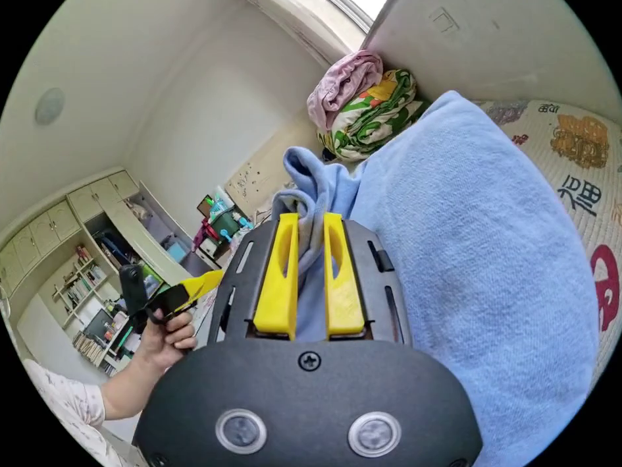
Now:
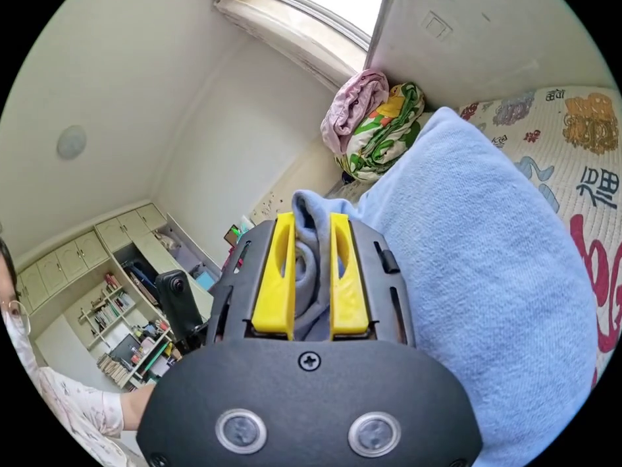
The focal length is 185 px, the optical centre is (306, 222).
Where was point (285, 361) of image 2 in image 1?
on the gripper
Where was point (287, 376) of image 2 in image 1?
on the gripper
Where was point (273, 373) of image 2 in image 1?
on the gripper
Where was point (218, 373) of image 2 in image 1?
on the gripper
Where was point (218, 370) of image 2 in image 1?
on the gripper
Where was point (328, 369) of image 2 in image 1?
on the gripper
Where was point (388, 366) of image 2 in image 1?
on the gripper
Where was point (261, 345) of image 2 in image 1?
on the gripper
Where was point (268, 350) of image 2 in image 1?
on the gripper
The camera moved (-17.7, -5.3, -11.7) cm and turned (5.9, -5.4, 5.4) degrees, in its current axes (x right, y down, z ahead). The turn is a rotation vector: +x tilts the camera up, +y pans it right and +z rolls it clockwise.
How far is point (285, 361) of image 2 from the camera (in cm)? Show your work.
Same point in image 1: it moves with the camera, so can't triangulate
Depth ≈ 4.5 cm
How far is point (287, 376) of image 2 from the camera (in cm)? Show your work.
Same point in image 1: it moves with the camera, so can't triangulate
Depth ≈ 4.1 cm
